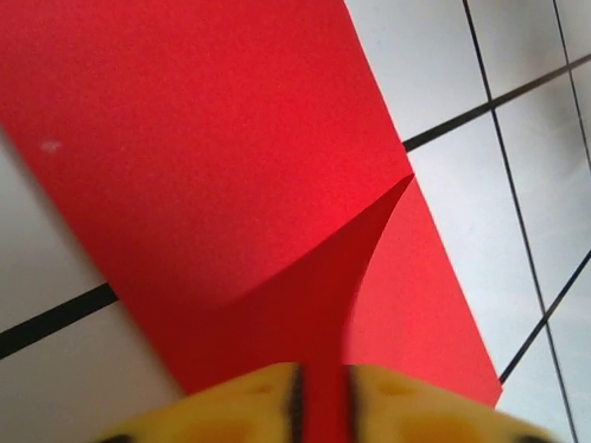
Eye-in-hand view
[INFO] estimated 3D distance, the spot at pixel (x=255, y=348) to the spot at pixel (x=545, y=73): 210 mm
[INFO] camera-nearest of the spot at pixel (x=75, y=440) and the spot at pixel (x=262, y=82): the spot at pixel (x=75, y=440)
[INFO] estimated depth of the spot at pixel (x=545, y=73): 229 mm
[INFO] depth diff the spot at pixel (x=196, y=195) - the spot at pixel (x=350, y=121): -32 mm
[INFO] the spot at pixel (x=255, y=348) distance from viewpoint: 107 mm
